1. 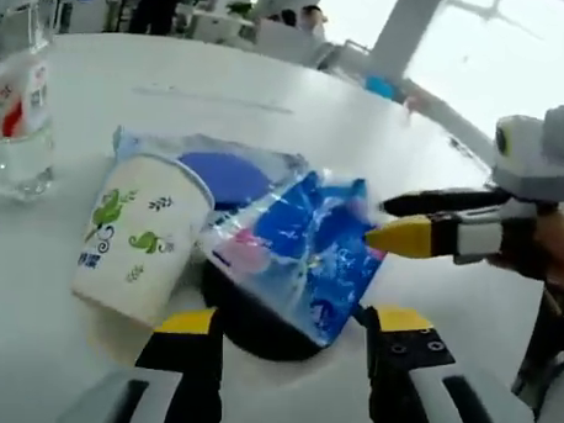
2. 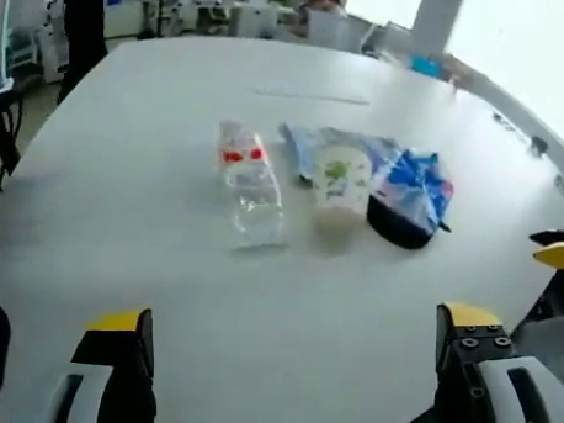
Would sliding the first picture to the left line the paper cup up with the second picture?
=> no
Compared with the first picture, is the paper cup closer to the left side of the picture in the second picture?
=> no
